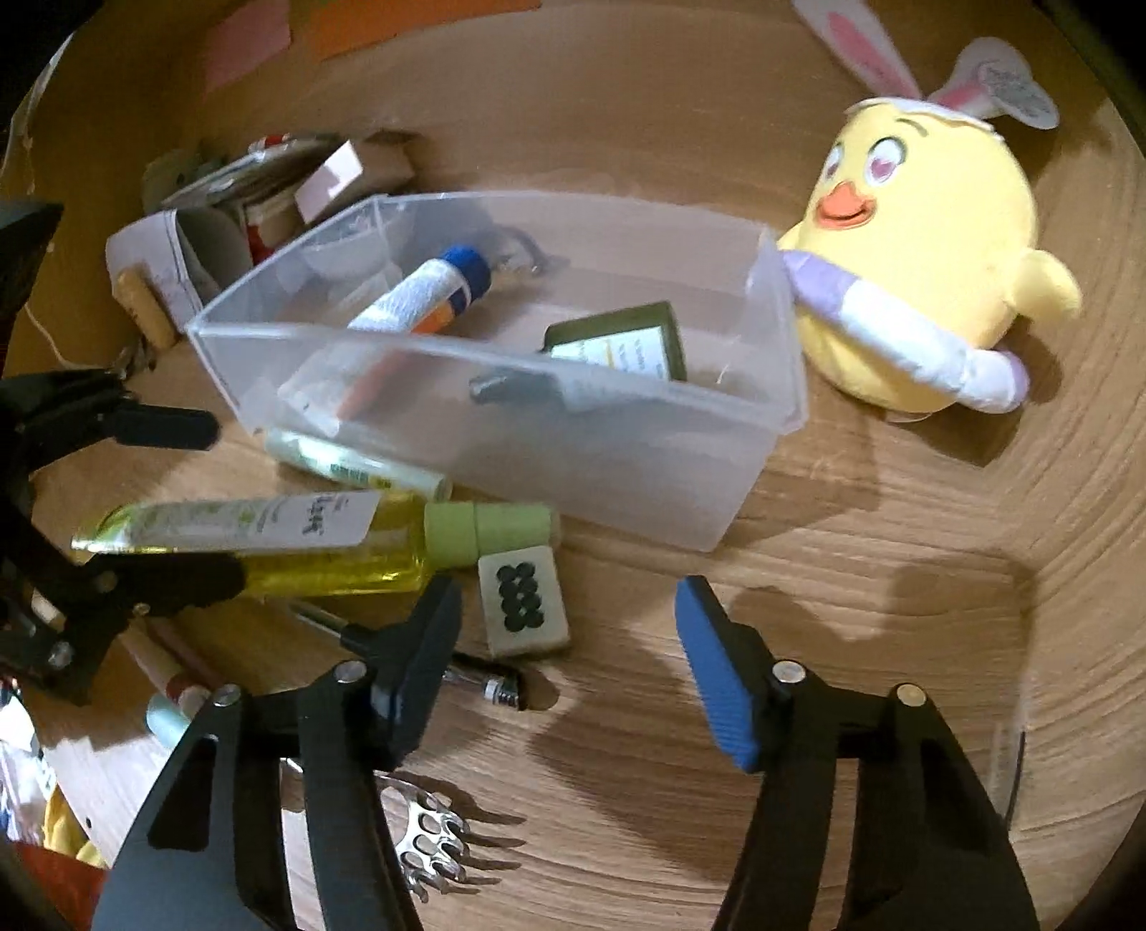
Measured side to side, is the mahjong tile larger than 5.5cm? Write 1 for yes and 0 for no.
Answer:
0
The mahjong tile at (523,599) from the wooden table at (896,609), distance? Roughly is fine.
Answer:
roughly 14cm
